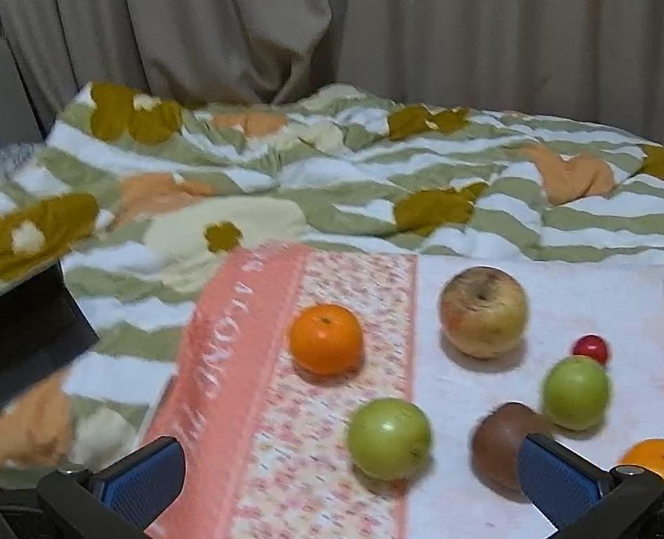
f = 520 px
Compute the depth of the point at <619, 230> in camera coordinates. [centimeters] About 89.6 cm
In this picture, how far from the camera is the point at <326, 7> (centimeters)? About 129.0 cm
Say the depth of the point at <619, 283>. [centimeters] About 47.4 cm
